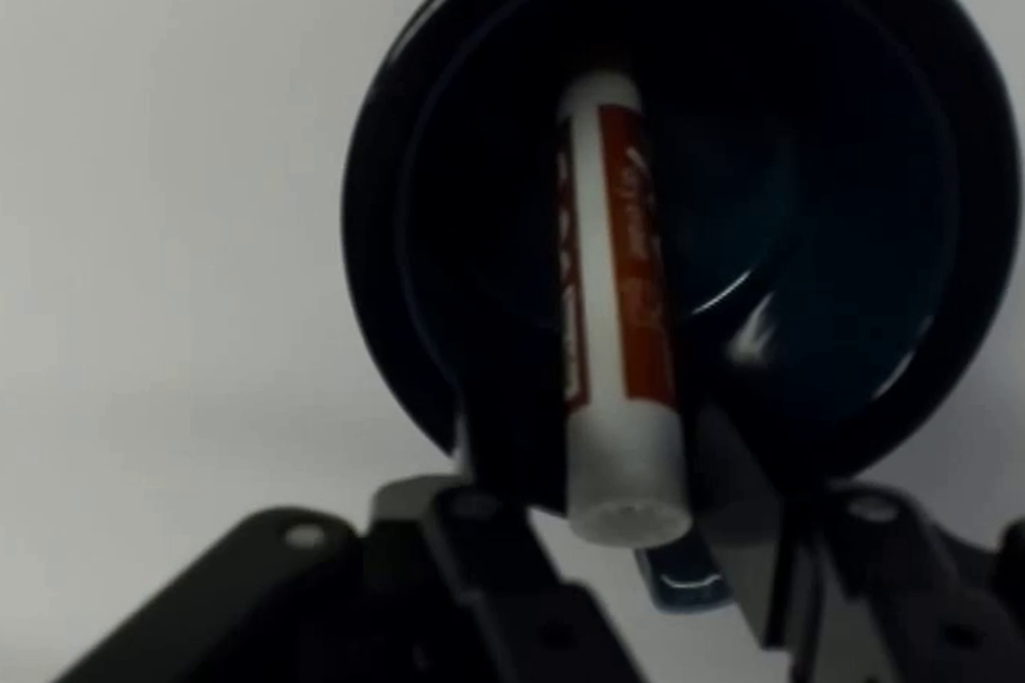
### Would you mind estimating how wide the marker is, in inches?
0.7 in

